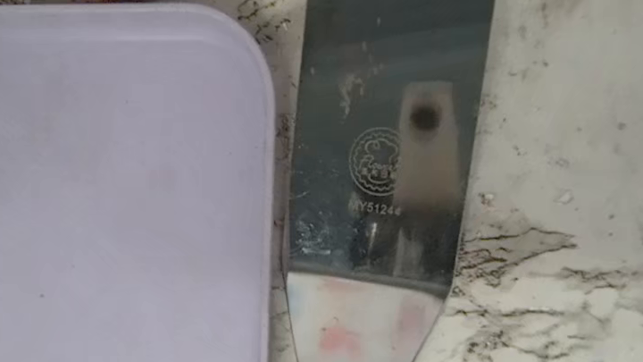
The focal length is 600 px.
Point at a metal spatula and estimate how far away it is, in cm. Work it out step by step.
Pixel: (397, 28)
Edges: (289, 237), (455, 256)
Size in the image = sqrt((455 - 289)^2 + (256 - 237)^2) = 167 px
Real size ≈ 5.8 cm
Depth = focal length * real size / size in the image = 600 * 5.8 / 167 = 20.8 cm
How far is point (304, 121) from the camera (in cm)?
21.2
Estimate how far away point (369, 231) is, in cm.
21.0
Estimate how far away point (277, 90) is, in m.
0.220
